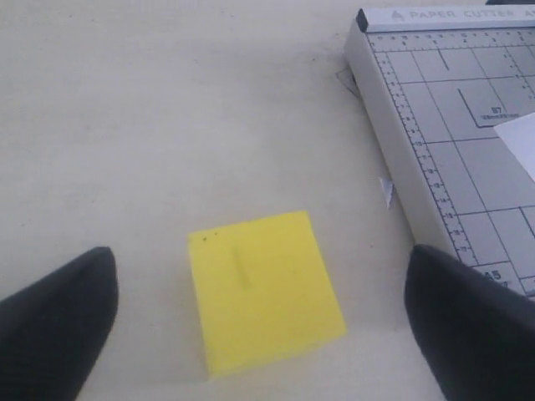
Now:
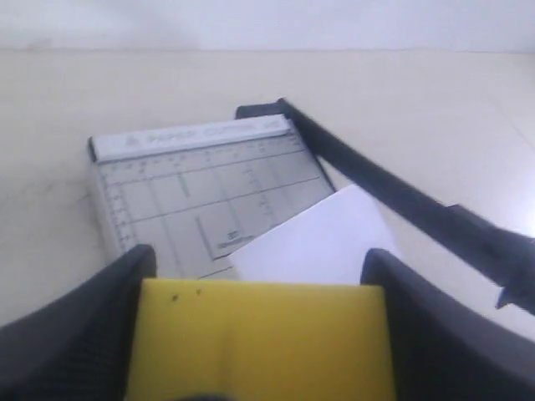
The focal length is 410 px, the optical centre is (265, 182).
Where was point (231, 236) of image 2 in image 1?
[494, 111]
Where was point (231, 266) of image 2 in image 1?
[498, 137]
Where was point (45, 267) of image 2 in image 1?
[317, 119]
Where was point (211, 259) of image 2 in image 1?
[477, 126]
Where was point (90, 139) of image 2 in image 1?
[361, 10]
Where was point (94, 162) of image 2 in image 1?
[363, 32]
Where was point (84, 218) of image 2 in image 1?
[343, 86]
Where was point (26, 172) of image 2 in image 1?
[295, 45]
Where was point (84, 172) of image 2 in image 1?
[340, 50]
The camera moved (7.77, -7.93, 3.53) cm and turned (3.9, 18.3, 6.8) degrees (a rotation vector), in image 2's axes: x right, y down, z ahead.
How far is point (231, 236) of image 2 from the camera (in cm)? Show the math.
In image 1: (494, 111)
Lens distortion: small
With the camera's turn undone = (494, 111) rotated by (-3.9, -18.3, -6.8) degrees = (336, 129)
Shift in y = 129 - 236 = -107 px
Pixels from centre = 129 - 182 = -53 px
Depth = (focal length · move down - pixels from centre · move ahead) / shift = (410 · (-7.93) - (-53) · 3.53) / (-107) = (-3251.3 - (-187.09)) / (-107) = -3064.21 / (-107) = 28.6 cm
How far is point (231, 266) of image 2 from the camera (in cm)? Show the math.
In image 1: (498, 137)
Lens distortion: small
With the camera's turn undone = (498, 137) rotated by (-3.9, -18.3, -6.8) degrees = (342, 152)
Shift in y = 152 - 266 = -114 px
Pixels from centre = 152 - 182 = -30 px
Depth = (focal length · move down - pixels from centre · move ahead) / shift = (410 · (-7.93) - (-30) · 3.53) / (-114) = (-3251.3 - (-105.9)) / (-114) = -3145.4 / (-114) = 27.6 cm
